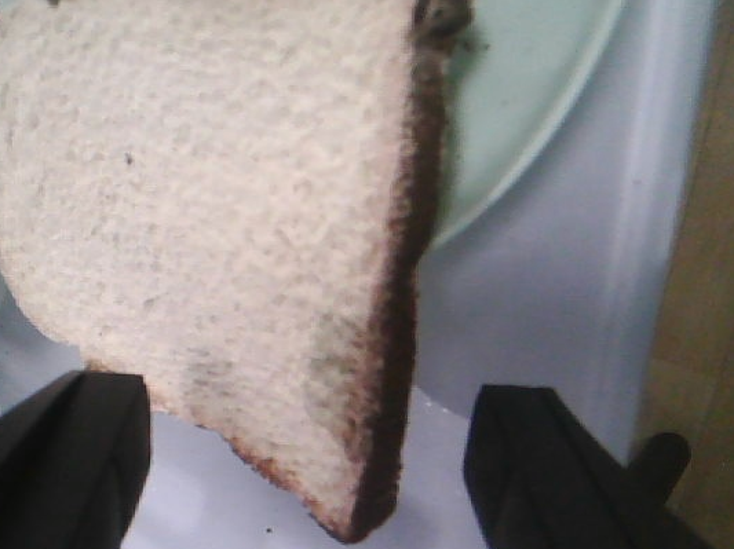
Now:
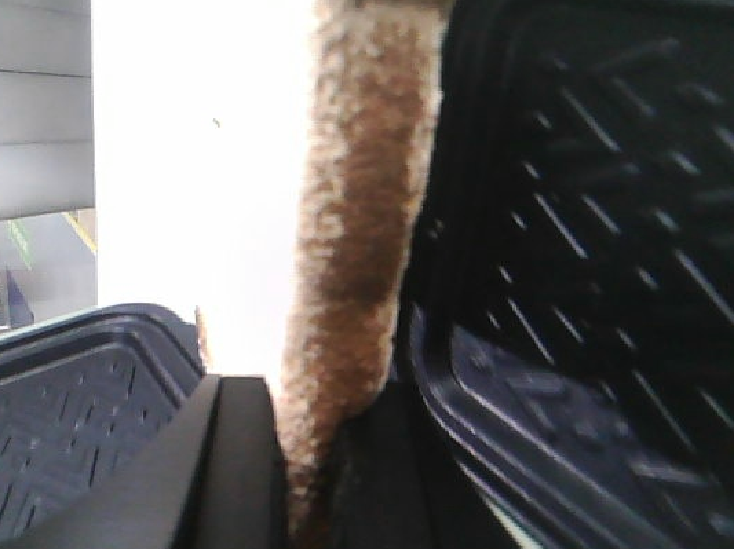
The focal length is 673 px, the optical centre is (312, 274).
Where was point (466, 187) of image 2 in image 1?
out of view
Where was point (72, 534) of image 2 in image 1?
on the gripper
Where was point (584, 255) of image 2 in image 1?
out of view
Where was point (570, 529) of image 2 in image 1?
out of view
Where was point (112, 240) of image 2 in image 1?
out of view
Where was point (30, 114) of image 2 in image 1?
out of view
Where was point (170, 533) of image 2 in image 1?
on the gripper
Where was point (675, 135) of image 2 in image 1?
out of view
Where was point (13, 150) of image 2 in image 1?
out of view
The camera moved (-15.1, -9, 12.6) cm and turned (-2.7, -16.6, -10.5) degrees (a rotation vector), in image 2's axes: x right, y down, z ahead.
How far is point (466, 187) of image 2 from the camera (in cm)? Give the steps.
Match in image 1: out of view, so can't triangulate
Depth ≈ 17.6 cm
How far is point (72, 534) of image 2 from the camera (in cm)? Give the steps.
Match in image 1: it moves with the camera, so can't triangulate
Depth ≈ 7.1 cm
